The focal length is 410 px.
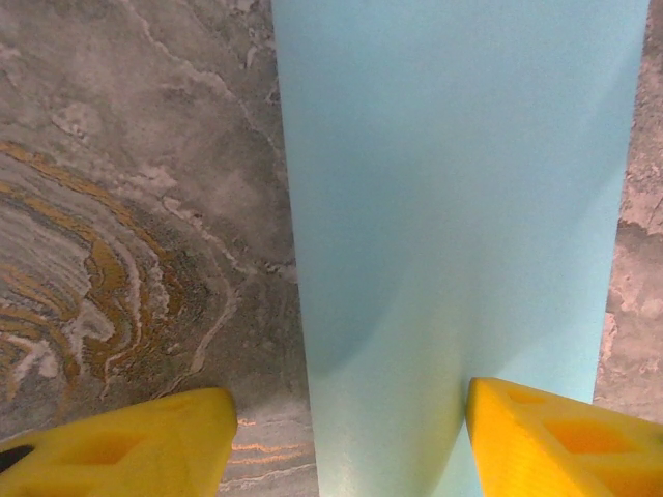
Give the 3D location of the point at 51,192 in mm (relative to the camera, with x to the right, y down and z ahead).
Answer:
(-51, -10, 71)

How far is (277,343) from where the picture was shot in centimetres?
9.1

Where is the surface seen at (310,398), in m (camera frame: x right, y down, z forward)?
(-0.006, 0.035, 0.096)

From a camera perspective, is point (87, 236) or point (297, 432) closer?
point (87, 236)

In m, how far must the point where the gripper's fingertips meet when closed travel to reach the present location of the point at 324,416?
0.008

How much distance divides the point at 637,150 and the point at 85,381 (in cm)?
14.0

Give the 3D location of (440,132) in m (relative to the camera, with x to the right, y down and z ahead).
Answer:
(0.021, -0.024, 0.084)

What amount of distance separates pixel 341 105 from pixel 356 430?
0.074m

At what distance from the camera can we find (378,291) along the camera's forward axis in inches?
3.50

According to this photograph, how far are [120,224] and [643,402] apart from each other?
0.526ft

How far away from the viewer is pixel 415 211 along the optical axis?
0.087 metres

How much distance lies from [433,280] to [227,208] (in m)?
0.047

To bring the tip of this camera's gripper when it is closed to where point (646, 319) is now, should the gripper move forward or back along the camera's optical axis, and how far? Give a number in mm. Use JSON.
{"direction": "forward", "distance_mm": 28}

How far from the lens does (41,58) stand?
0.066 metres

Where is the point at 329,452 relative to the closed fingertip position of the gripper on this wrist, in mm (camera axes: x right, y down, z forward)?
(-3, 16, 8)

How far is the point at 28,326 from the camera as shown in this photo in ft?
0.249

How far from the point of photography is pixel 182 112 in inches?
2.90

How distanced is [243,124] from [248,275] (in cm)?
3.0

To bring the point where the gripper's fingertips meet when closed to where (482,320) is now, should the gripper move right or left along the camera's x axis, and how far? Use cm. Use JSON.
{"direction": "right", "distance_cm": 3.4}

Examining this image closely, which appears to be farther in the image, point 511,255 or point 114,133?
point 511,255

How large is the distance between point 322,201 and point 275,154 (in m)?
0.013

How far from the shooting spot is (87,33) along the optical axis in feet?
0.219

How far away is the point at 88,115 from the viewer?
0.070 metres

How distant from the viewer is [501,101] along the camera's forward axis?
3.37 inches

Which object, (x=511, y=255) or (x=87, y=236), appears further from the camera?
(x=511, y=255)
